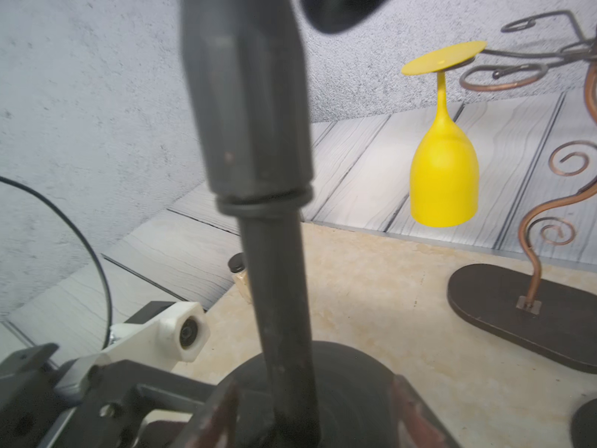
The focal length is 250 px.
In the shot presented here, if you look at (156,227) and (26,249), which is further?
(156,227)

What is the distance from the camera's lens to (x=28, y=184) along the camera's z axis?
0.364 meters

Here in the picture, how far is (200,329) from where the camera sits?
171 millimetres

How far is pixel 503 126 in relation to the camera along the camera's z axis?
38.7 centimetres

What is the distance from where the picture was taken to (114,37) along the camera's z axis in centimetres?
42.4

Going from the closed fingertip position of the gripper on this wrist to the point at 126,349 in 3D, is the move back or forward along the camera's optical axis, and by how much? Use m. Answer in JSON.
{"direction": "forward", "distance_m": 0.049}

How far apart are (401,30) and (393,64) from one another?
1.71 inches

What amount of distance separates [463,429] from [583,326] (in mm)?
207

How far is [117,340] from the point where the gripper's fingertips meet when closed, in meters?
0.122

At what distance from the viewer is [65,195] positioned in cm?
39.2

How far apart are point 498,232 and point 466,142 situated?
29.1 centimetres

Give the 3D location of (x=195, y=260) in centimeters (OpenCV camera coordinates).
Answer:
(-22.1, 7.6, 55.6)

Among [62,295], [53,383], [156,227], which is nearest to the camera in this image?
[53,383]

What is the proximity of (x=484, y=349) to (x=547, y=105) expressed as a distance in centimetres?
33.9

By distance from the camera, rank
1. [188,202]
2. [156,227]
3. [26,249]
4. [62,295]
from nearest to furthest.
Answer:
1. [26,249]
2. [62,295]
3. [156,227]
4. [188,202]

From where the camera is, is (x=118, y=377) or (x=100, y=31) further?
(x=100, y=31)

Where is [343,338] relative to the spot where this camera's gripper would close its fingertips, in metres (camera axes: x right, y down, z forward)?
(0.070, 0.128, 0.323)

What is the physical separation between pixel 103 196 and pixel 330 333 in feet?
1.411

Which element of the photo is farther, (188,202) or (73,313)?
(188,202)

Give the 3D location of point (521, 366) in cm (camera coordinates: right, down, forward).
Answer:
(29.4, 17.5, 30.2)

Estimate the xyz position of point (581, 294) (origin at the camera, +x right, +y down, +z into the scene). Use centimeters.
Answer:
(40.8, 9.4, 32.9)

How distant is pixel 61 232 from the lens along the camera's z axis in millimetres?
393

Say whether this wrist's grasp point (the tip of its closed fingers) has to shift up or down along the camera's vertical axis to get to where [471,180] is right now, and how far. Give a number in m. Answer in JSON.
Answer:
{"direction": "up", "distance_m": 0.103}

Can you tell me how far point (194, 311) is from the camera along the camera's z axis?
0.546 ft

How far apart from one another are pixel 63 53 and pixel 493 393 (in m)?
0.711

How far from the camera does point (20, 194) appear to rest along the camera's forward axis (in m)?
0.359

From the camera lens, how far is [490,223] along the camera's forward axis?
465 millimetres
